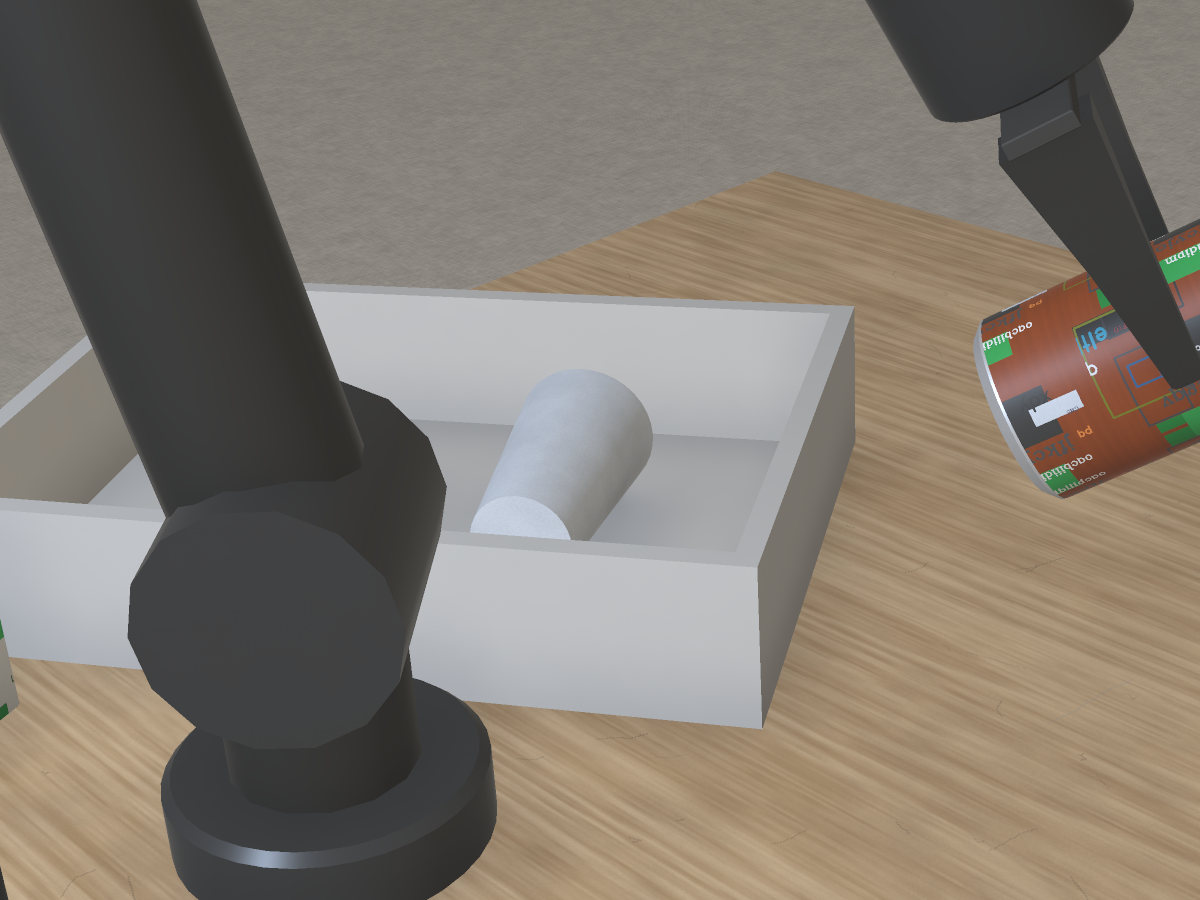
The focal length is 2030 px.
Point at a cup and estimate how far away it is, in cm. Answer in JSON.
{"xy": [567, 458], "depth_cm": 90.7}
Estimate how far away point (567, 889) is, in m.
0.732
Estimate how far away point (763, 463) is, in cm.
101.4
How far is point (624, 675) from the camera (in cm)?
81.9
